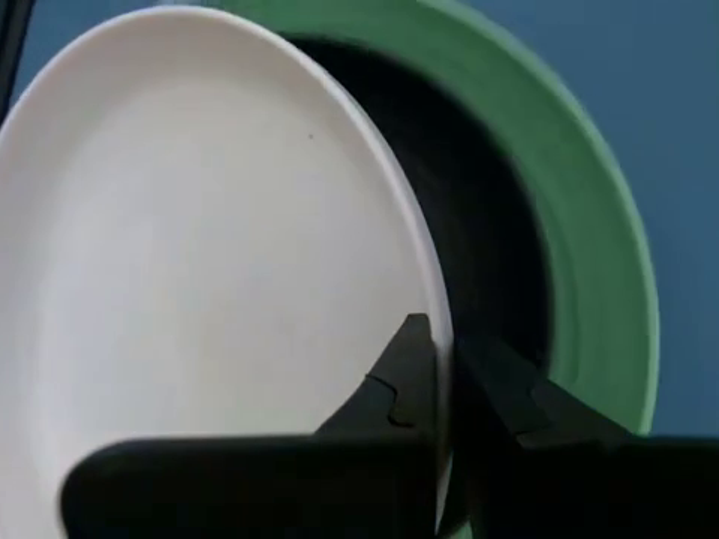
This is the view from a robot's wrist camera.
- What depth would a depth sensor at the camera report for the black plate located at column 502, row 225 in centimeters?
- Somewhere near 16.9 centimetres.
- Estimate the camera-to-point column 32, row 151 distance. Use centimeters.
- The depth is 15.4 centimetres.
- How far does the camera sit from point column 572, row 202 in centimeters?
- About 16.3 centimetres from the camera.
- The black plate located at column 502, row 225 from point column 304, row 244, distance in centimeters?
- The distance is about 7.8 centimetres.
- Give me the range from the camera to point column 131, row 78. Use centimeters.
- 13.9 centimetres, roughly.
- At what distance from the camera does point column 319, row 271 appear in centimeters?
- The depth is 12.3 centimetres.
